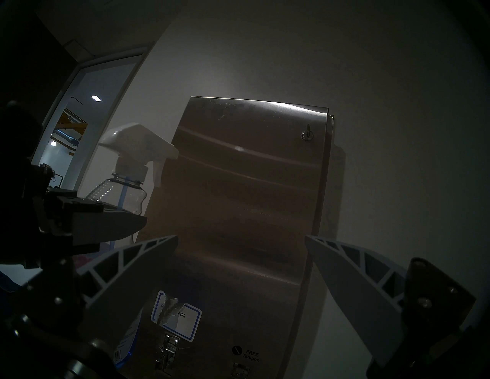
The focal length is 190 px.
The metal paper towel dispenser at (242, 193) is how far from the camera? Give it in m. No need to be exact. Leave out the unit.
0.33

